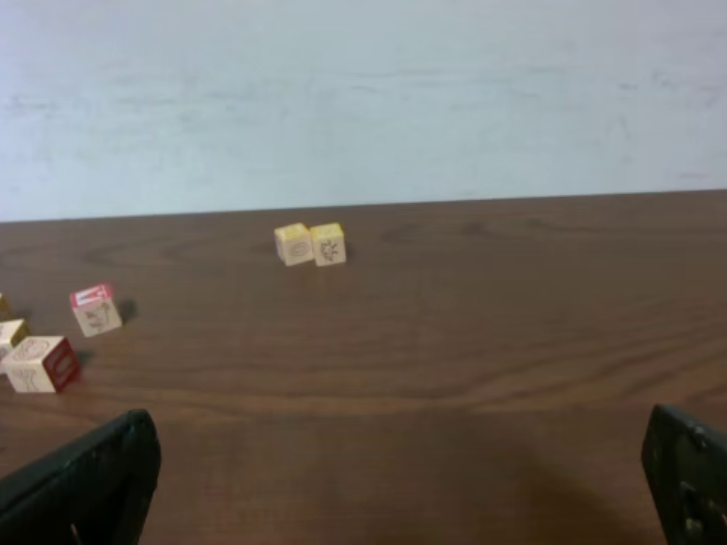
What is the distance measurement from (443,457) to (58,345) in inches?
11.49

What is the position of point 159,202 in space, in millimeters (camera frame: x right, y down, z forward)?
(-261, -91, 646)

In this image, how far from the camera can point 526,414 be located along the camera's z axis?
1.040 feet

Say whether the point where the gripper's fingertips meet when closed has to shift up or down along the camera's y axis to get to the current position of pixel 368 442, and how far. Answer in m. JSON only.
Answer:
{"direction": "down", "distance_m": 0.072}

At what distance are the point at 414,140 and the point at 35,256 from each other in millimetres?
458

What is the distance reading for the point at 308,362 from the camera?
0.380 meters

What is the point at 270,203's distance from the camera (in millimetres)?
639

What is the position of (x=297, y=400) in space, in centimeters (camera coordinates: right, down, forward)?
(-4.5, 8.9, 34.7)

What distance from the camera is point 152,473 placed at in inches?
3.80

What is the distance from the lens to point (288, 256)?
508 mm

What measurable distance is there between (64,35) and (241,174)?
0.233 m

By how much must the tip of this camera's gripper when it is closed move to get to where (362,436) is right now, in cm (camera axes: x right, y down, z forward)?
(-0.5, 7.0, 21.9)

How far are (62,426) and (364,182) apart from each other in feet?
1.329

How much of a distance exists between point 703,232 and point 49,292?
0.681 meters

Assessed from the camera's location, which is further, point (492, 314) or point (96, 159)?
point (96, 159)

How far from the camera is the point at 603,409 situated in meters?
0.314

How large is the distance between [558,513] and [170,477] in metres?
0.224

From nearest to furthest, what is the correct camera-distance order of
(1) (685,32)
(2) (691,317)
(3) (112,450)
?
(3) (112,450), (2) (691,317), (1) (685,32)

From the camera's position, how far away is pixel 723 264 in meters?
0.449

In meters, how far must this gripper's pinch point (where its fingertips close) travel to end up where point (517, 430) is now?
0.240

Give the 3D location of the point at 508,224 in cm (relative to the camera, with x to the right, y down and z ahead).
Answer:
(16.6, -5.5, 55.3)

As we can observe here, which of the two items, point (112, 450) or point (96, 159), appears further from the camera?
point (96, 159)

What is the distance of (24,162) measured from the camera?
0.628 metres

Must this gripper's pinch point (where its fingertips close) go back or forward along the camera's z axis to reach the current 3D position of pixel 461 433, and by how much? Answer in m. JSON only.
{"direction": "forward", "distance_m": 0.214}

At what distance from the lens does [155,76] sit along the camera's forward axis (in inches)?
22.27

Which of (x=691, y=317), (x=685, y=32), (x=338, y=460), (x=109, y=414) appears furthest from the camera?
(x=685, y=32)
